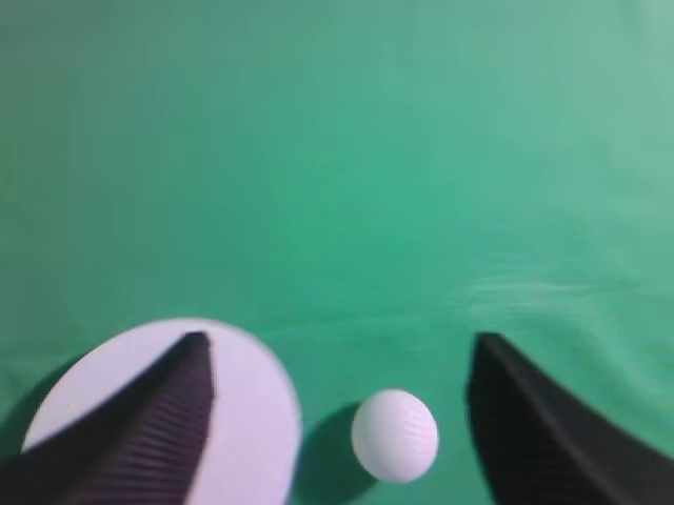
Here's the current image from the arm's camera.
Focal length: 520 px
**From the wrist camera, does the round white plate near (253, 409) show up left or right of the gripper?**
left

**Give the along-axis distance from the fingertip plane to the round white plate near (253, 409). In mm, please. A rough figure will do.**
101 mm

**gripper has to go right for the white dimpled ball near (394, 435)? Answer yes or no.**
yes

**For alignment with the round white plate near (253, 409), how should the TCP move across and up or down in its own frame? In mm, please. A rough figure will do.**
left by 43 mm, down by 94 mm

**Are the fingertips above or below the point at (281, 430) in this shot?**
above

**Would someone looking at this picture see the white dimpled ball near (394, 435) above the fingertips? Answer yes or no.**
no

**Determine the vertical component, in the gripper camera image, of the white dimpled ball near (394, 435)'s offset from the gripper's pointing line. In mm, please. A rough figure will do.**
down by 94 mm

